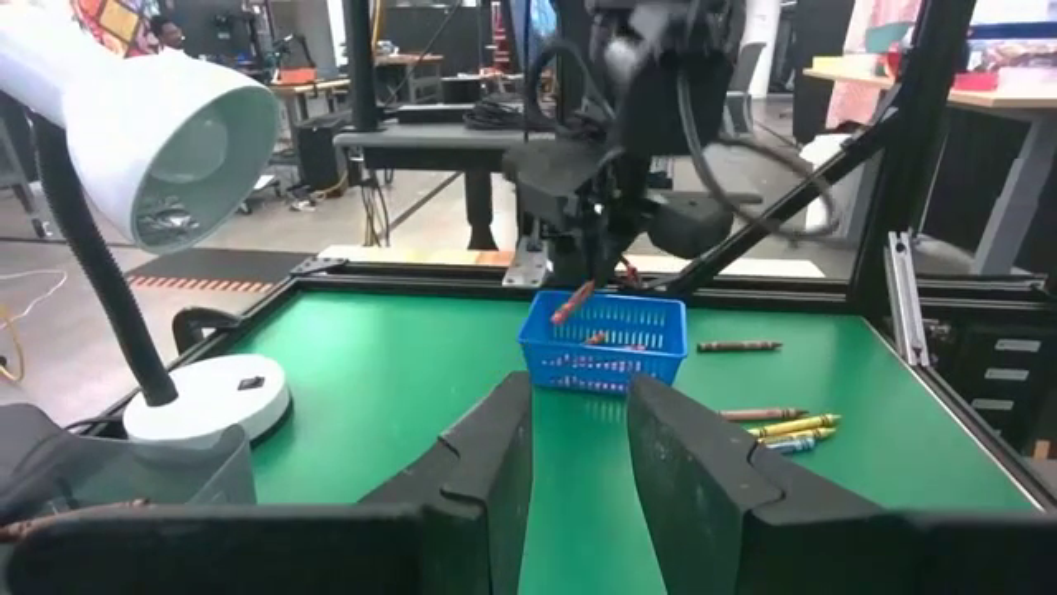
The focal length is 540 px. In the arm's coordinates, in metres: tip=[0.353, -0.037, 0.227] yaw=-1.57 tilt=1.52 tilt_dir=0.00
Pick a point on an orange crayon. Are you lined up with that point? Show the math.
Orange crayon: pixel (572, 304)
Where the gripper would land, going straight down: below the picture
Error right in the picture ≈ 0.031 m
Error up in the picture ≈ 0.404 m
Picture right, in the arm's axes = (cos(yaw), sin(yaw)) = (cos(-1.57), sin(-1.57)) = (0.001, -1.000)
Picture up, in the arm's axes = (-sin(yaw), cos(yaw)) = (1.000, 0.001)
Move = error right × picture right + error up × picture up = 0.031 × (0.001, -1.000) + 0.404 × (1.000, 0.001) = (0.404, -0.031) m
Target = tip + move = (0.353, -0.037) + (0.404, -0.031) = (0.757, -0.068) m
Length of the move = √(0.404² + (-0.031)²) = 0.405 m
Lined up (within 0.02 m)? 0.405 ≥ 0.02, so no
